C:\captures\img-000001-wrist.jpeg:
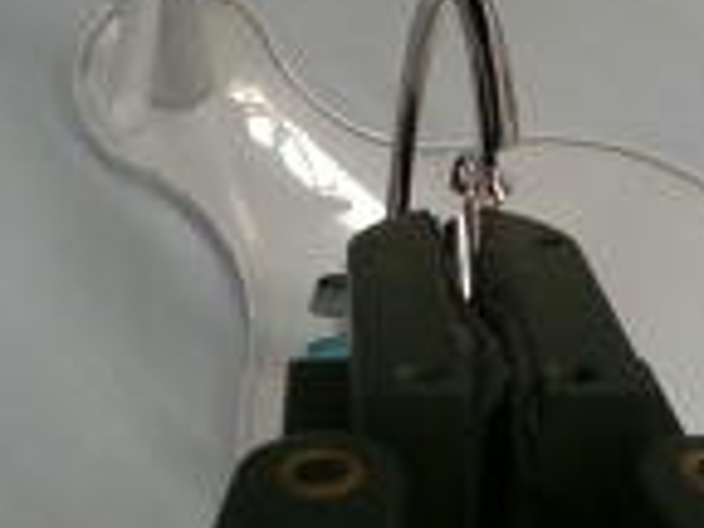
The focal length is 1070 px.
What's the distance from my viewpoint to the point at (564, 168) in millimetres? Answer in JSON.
{"answer_mm": 299}
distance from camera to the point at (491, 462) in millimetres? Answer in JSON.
{"answer_mm": 87}
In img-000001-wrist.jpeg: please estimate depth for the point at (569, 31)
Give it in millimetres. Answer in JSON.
{"answer_mm": 318}
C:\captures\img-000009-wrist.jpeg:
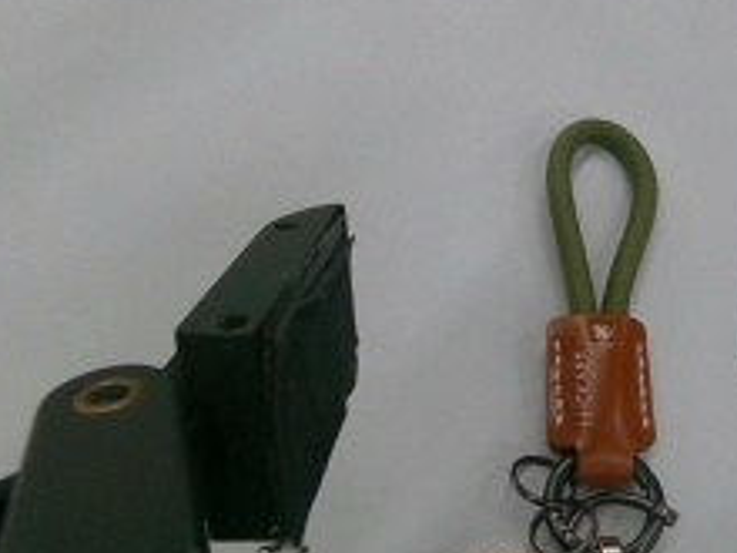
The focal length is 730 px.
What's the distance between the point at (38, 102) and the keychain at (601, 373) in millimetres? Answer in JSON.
{"answer_mm": 178}
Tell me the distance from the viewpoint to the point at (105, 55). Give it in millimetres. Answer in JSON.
{"answer_mm": 238}
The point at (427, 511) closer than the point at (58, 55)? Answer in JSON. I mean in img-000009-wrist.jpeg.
{"answer": true}
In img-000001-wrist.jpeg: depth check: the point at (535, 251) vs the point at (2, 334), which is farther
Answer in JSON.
{"answer": "point at (2, 334)"}
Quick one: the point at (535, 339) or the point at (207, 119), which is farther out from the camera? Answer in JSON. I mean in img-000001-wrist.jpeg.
{"answer": "point at (207, 119)"}
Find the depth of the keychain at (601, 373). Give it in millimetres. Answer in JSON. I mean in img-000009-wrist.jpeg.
{"answer_mm": 168}
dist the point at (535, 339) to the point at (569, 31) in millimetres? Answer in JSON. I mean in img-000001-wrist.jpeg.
{"answer_mm": 249}
